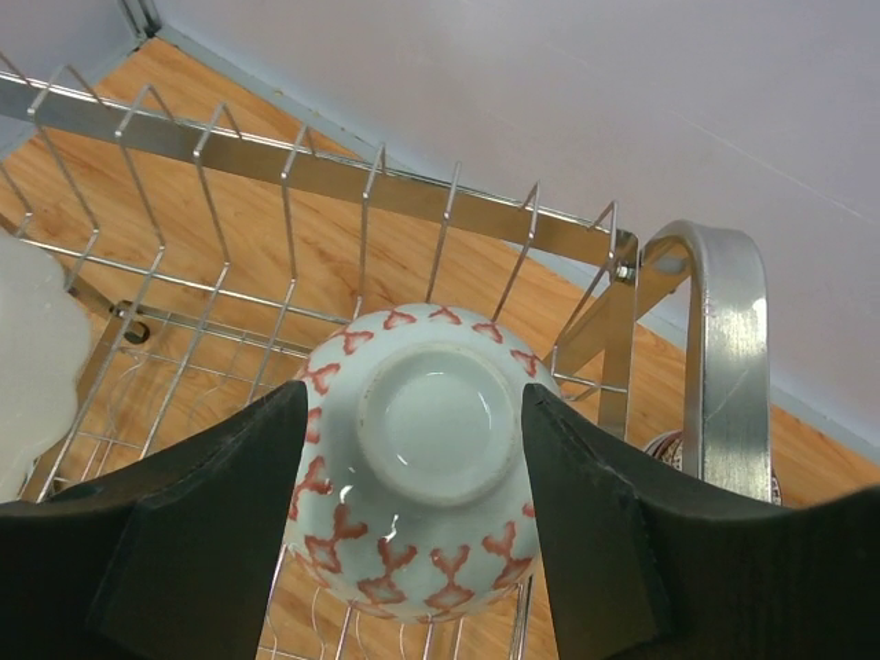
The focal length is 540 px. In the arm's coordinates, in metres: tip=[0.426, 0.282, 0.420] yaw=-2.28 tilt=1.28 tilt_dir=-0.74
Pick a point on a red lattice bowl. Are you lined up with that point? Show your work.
Red lattice bowl: at (426, 440)
Going straight down, the gripper lands at: (410, 404)
Offset right in the picture ≈ 0.004 m
Offset up in the picture ≈ -0.011 m
Picture right, in the arm's axes = (cos(yaw), sin(yaw)) = (cos(-2.28), sin(-2.28)) = (-0.651, -0.759)
Picture up, in the arm's axes = (-sin(yaw), cos(yaw)) = (0.759, -0.651)
Move = offset right × picture right + offset up × picture up = 0.004 × (-0.651, -0.759) + (-0.011) × (0.759, -0.651) = (-0.011, 0.004) m
Target = tip + move = (0.426, 0.282) + (-0.011, 0.004) = (0.415, 0.286) m
Length of the move = √((-0.011)² + 0.004²) = 0.012 m
Lined up (within 0.02 m)? 0.012 < 0.02, so yes
